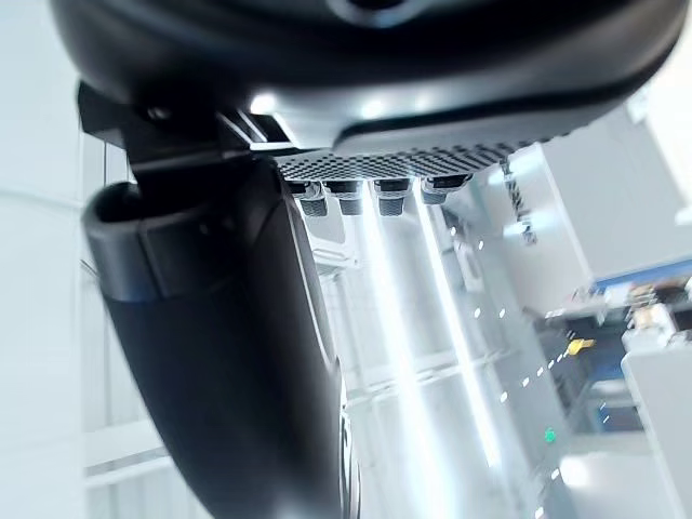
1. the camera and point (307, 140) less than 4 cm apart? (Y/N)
N
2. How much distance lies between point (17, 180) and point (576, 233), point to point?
203.8 cm
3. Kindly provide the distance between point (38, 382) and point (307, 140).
162.0 cm
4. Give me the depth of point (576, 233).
108.9 cm
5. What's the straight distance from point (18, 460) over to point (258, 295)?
161.9 cm
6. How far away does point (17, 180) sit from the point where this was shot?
121.4 cm
